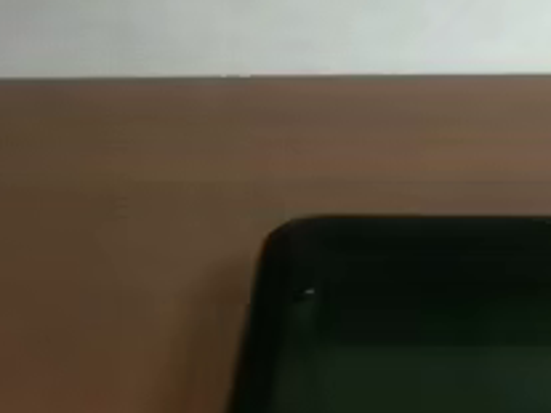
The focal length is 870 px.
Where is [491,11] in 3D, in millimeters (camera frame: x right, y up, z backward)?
(152, 137, -593)

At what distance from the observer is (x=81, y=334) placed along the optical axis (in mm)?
394

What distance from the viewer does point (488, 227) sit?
37.1cm

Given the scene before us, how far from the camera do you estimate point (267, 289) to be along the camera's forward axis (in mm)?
354

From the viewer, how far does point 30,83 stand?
0.638 m

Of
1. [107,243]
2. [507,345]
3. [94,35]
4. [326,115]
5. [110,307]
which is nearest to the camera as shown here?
[507,345]

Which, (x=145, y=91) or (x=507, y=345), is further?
(x=145, y=91)

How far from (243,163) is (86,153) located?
0.097m

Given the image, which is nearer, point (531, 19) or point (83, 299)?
point (83, 299)

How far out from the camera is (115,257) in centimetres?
44.4

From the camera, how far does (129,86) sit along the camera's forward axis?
625mm

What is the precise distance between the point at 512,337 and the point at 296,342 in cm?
9.2

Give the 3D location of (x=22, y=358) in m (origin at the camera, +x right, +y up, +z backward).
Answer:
(-0.103, -0.063, -0.383)

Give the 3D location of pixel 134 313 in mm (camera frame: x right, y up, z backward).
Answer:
(-61, -47, -404)

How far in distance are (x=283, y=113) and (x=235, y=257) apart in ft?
0.549

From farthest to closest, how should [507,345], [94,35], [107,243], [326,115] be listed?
1. [94,35]
2. [326,115]
3. [107,243]
4. [507,345]

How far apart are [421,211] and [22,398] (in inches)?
8.45

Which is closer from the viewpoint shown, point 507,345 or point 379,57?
point 507,345

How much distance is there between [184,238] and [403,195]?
119mm

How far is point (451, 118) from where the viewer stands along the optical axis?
55.6 cm

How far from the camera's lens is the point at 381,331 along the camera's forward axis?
372mm

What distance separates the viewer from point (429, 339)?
36.6 centimetres

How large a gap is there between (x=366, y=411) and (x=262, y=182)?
19.3 cm
